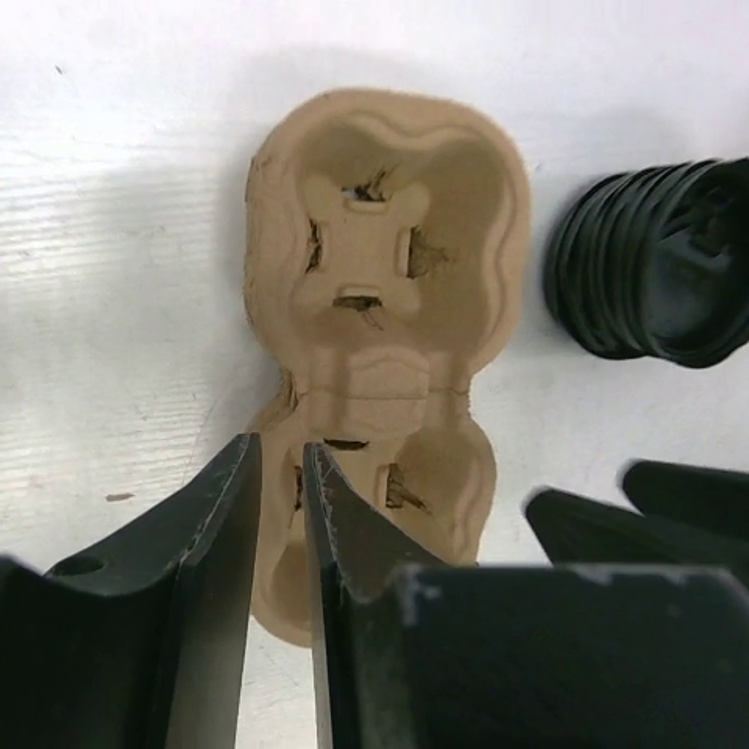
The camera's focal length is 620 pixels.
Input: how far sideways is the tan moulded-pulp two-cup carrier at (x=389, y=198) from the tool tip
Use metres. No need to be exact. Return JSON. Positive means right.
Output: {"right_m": 0.04}
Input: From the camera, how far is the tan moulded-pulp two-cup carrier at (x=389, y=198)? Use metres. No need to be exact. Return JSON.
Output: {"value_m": 0.26}
